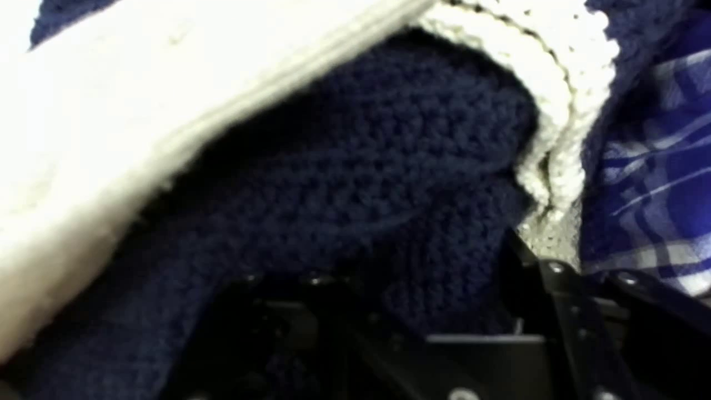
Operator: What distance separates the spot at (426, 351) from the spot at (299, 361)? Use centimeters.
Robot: 4.7
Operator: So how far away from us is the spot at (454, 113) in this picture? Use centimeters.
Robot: 11.0
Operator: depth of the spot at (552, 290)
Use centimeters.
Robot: 10.6
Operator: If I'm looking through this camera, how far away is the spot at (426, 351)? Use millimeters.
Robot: 82
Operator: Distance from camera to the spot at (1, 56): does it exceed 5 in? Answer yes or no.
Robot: Yes
